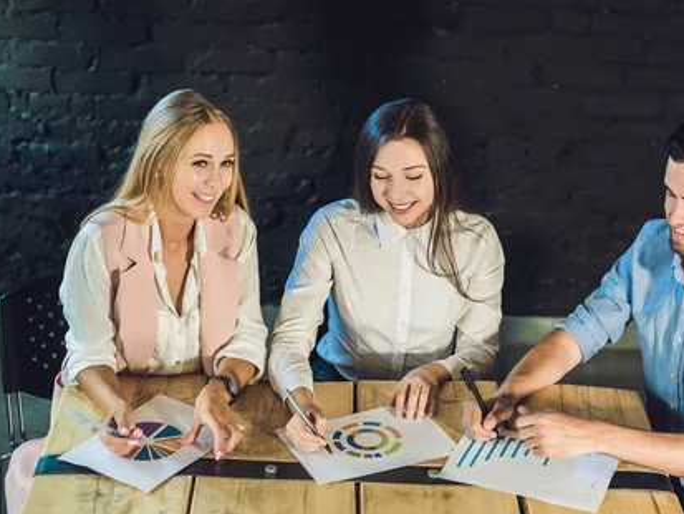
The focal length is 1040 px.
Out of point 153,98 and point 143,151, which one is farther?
point 153,98

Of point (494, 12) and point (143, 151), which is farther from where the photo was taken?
point (494, 12)

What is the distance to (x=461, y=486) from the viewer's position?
6.36 feet

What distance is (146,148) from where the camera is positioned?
8.07 feet

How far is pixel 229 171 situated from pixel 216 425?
731 mm

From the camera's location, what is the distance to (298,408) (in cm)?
209

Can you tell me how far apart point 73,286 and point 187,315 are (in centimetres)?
27

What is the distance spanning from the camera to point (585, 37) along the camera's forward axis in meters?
3.56

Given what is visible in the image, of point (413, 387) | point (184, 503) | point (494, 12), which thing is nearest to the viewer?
point (184, 503)

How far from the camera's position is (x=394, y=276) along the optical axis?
2695mm

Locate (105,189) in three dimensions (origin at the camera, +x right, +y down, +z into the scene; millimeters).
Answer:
(-878, -249, 3910)

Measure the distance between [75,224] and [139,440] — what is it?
81.4 inches

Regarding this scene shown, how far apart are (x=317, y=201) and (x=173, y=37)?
775 millimetres

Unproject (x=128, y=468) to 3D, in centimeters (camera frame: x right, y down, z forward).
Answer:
(-40, 39, 196)

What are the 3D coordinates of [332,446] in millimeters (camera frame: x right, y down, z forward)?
(-19, 376, 2056)

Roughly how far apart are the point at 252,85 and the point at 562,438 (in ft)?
6.86

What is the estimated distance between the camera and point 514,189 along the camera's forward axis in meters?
3.82

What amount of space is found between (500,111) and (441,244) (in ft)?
3.83

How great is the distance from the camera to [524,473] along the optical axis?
1974 mm

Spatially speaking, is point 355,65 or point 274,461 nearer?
point 274,461

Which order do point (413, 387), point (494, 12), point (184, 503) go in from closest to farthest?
point (184, 503), point (413, 387), point (494, 12)

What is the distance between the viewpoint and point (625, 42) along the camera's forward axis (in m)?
3.56

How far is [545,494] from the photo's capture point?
1.91 metres
